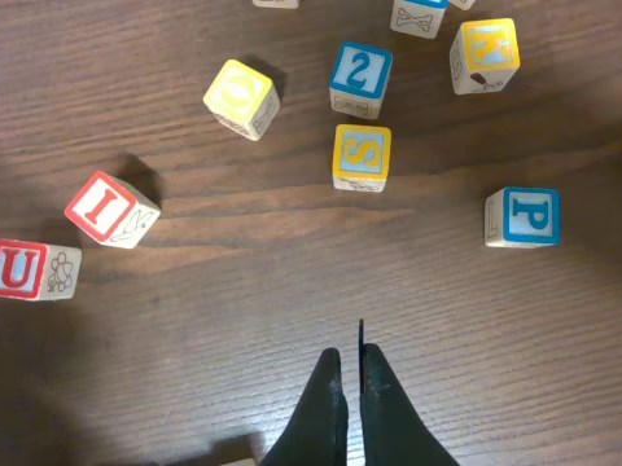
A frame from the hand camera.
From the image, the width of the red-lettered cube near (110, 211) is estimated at 4.1 cm.
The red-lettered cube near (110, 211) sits 22.3 cm from the camera.
